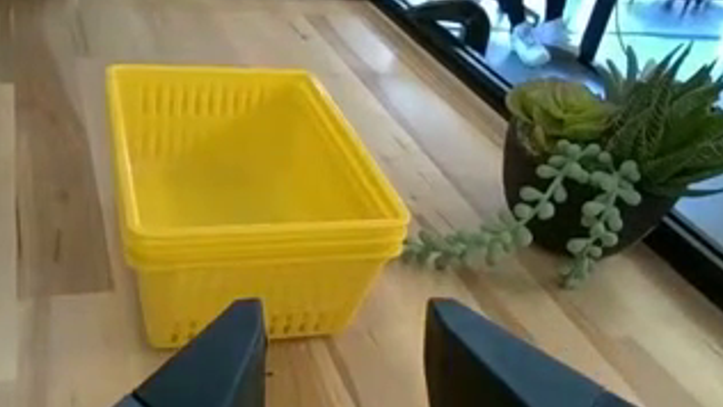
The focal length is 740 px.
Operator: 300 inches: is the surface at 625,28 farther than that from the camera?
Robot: Nope
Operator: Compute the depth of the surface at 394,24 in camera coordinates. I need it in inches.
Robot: It's 30.8 inches away.
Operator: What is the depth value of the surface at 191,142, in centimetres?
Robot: Somewhere near 42.3 centimetres.
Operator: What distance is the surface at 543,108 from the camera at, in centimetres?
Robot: That's 44.3 centimetres.
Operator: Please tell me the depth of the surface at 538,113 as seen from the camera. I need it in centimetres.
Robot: 44.3 centimetres, roughly.
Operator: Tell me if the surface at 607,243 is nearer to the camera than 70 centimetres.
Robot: Yep
